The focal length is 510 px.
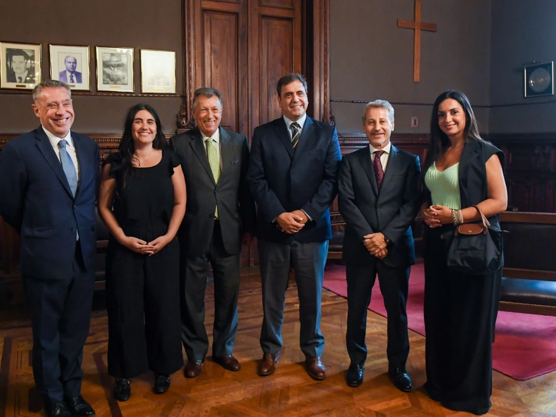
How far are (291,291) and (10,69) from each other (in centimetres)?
308

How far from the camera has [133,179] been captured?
8.38ft

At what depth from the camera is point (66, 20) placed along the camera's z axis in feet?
14.7

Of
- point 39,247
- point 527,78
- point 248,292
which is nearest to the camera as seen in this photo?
point 39,247

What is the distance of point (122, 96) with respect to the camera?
15.6 ft

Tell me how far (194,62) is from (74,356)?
3.29m

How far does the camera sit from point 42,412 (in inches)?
99.4

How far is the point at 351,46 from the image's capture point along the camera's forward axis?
5703 millimetres

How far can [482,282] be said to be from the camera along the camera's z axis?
7.88 ft

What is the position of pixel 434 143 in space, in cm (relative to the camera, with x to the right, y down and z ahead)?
(78, -32, 257)

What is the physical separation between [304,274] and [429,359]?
783 millimetres

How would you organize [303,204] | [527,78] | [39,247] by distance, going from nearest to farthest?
[39,247], [303,204], [527,78]

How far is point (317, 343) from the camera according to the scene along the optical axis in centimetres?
294

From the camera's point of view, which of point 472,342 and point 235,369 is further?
point 235,369

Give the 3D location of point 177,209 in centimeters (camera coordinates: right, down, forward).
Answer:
(-53, 1, 271)

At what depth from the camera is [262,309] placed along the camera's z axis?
13.6ft

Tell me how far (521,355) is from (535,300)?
0.35 m

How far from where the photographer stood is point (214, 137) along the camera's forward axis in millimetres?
2866

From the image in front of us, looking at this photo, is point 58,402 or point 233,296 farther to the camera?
point 233,296

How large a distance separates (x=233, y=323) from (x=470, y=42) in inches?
200

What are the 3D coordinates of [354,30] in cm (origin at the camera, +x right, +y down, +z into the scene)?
(85, -198, 572)

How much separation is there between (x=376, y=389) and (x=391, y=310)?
43cm

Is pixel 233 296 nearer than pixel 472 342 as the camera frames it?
No
